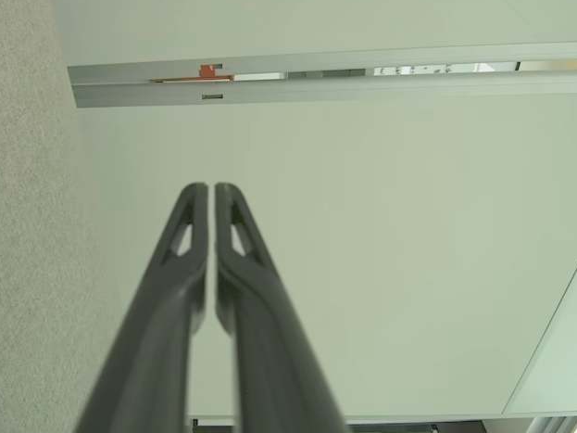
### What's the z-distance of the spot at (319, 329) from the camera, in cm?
approximately 106 cm

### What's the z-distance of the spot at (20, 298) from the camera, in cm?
approximately 27 cm

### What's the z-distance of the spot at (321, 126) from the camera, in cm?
approximately 78 cm

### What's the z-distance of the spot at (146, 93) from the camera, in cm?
approximately 70 cm

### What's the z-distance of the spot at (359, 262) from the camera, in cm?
approximately 96 cm

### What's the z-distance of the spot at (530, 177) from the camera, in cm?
approximately 88 cm

